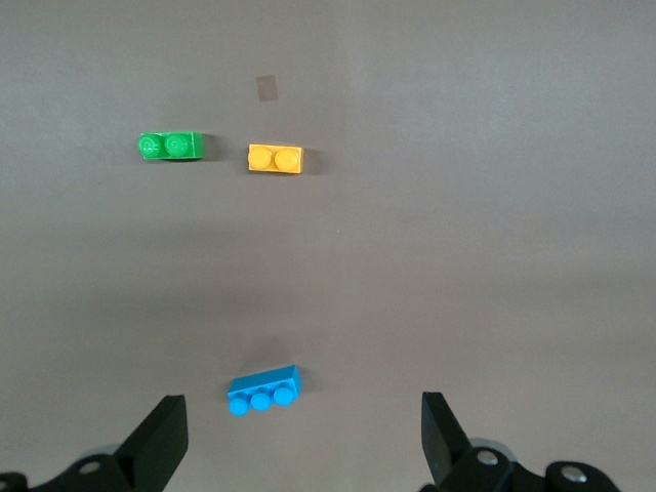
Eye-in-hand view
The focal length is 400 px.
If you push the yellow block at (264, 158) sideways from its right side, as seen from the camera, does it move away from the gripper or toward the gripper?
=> away from the gripper
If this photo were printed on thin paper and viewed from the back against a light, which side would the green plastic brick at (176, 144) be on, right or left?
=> right
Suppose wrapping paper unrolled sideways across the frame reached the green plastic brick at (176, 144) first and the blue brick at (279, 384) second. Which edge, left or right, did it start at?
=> left
